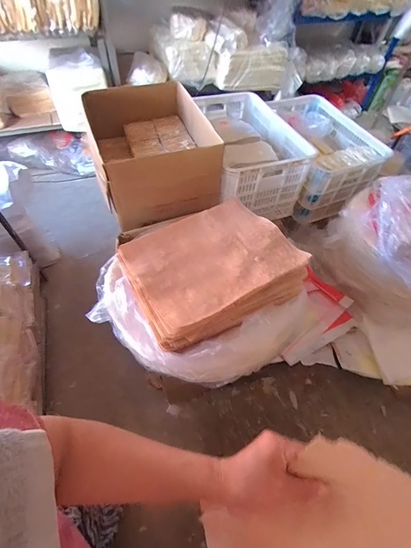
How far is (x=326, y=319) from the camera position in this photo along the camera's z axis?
123.4 cm

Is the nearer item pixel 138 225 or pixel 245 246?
pixel 245 246

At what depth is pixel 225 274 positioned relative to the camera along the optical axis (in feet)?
2.23

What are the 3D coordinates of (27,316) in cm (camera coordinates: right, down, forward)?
(-76.1, 18.2, 119.1)

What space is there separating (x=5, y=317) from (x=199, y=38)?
6.964 feet

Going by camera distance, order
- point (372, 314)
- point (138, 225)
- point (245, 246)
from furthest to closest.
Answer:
1. point (372, 314)
2. point (138, 225)
3. point (245, 246)

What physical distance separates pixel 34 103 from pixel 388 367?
2738mm

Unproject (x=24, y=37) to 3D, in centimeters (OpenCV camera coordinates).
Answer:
(-111.0, -145.6, 170.9)

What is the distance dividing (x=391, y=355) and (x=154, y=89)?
1584mm

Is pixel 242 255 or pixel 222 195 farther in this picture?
pixel 222 195

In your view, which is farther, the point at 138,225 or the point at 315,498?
the point at 138,225

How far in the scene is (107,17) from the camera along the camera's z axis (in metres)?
1.63

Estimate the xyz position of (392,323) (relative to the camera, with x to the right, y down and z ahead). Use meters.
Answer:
(0.809, 0.216, 1.205)

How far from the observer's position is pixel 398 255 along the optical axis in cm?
95.9

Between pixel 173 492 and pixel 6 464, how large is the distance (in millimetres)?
210

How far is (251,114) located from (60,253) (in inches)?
56.07

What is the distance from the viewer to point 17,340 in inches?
43.90

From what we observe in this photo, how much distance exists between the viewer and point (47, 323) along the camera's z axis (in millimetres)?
1436

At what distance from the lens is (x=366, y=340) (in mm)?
1257

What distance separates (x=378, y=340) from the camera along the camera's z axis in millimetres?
1240

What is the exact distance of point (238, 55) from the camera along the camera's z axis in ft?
6.75

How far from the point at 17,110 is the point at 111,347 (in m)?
1.84

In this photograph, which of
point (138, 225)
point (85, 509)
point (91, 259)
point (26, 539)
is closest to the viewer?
point (26, 539)
